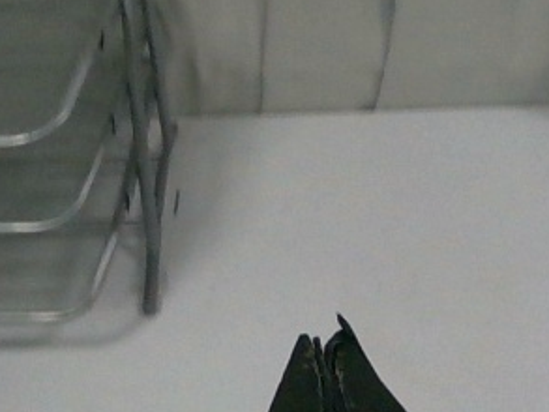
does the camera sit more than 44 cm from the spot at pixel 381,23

yes

